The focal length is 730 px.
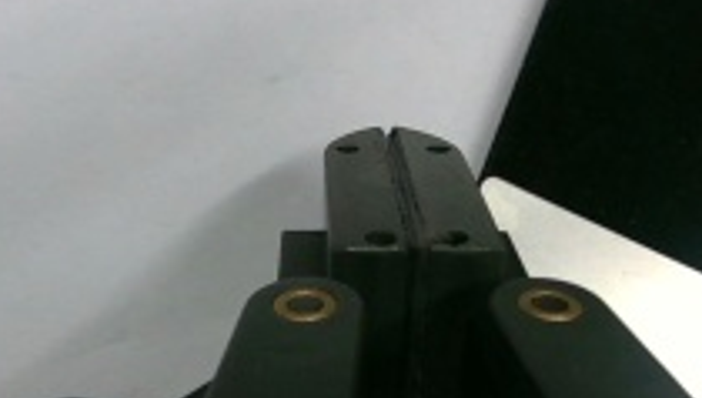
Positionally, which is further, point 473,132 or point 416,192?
point 473,132

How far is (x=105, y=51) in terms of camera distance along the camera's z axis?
0.376ft

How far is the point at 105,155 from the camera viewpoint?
0.355ft

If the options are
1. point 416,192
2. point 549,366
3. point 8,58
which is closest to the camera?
point 549,366

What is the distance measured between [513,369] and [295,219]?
49mm

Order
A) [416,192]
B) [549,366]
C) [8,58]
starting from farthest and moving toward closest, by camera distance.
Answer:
[8,58] → [416,192] → [549,366]

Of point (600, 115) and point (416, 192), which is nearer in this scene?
point (416, 192)

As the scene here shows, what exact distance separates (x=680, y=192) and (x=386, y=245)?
6.6 cm

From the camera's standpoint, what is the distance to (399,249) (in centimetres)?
8.1

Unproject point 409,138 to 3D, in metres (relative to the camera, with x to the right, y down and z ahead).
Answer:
(0.008, -0.009, 0.106)

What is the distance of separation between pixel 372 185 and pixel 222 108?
1.33 inches

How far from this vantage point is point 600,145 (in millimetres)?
124

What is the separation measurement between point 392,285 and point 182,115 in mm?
50

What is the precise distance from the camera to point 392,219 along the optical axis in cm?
8.6

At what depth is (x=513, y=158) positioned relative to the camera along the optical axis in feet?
0.395

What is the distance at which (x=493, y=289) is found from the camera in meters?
0.081

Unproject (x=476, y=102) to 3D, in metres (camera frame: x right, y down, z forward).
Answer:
(0.021, -0.016, 0.124)

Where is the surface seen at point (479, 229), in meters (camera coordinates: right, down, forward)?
(0.015, 0.004, 0.084)

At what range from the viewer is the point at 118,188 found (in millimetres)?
107

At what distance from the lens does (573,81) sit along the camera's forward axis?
12.8 centimetres

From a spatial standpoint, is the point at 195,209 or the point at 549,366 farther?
the point at 195,209

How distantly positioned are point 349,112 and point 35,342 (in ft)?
0.191
